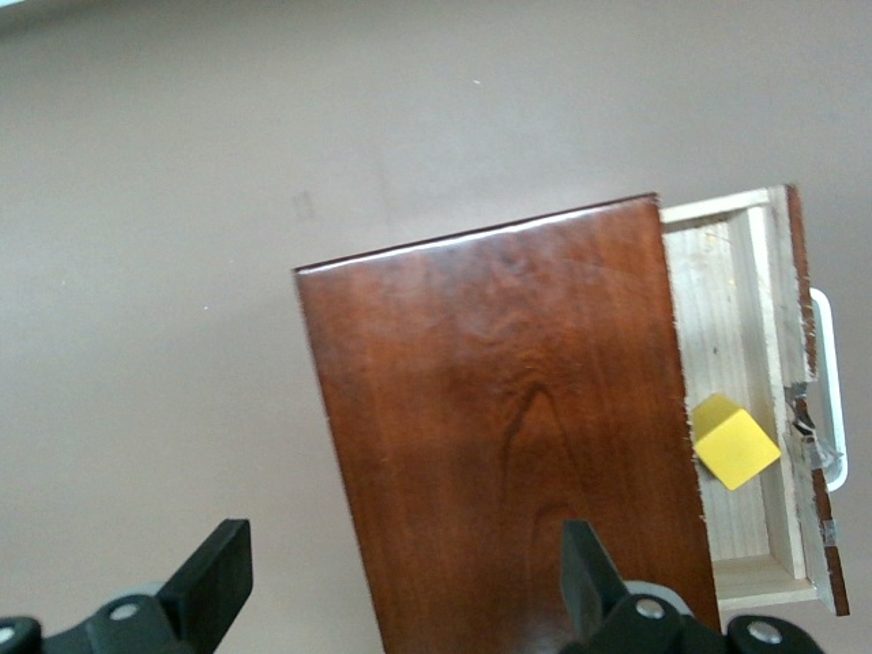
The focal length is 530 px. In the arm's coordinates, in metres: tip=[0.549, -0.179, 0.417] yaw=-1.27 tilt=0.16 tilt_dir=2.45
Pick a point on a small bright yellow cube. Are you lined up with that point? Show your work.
Small bright yellow cube: at (733, 446)
Where the gripper would land: (466, 367)
Offset right in the picture ≈ 0.199 m
Offset up in the picture ≈ -0.070 m
Picture right, in the arm's axes = (cos(yaw), sin(yaw)) = (cos(-1.27), sin(-1.27)) = (0.296, -0.955)
Picture up, in the arm's axes = (-sin(yaw), cos(yaw)) = (0.955, 0.296)
Move = offset right × picture right + offset up × picture up = 0.199 × (0.296, -0.955) + (-0.070) × (0.955, 0.296) = (-0.008, -0.211) m
Target = tip + move = (0.549, -0.179) + (-0.008, -0.211) = (0.541, -0.390) m
Length of the move = √((-0.008)² + (-0.211)²) = 0.211 m
Lined up (within 0.02 m)? 0.211 ≥ 0.02, so no
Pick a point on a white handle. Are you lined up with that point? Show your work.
White handle: at (834, 470)
Where the gripper would land: (466, 367)
Offset right in the picture ≈ 0.290 m
Offset up in the picture ≈ -0.101 m
Picture right, in the arm's axes = (cos(yaw), sin(yaw)) = (cos(-1.27), sin(-1.27)) = (0.296, -0.955)
Picture up, in the arm's axes = (-sin(yaw), cos(yaw)) = (0.955, 0.296)
Move = offset right × picture right + offset up × picture up = 0.290 × (0.296, -0.955) + (-0.101) × (0.955, 0.296) = (-0.011, -0.307) m
Target = tip + move = (0.549, -0.179) + (-0.011, -0.307) = (0.538, -0.486) m
Length of the move = √((-0.011)² + (-0.307)²) = 0.307 m
Lined up (within 0.02 m)? 0.307 ≥ 0.02, so no
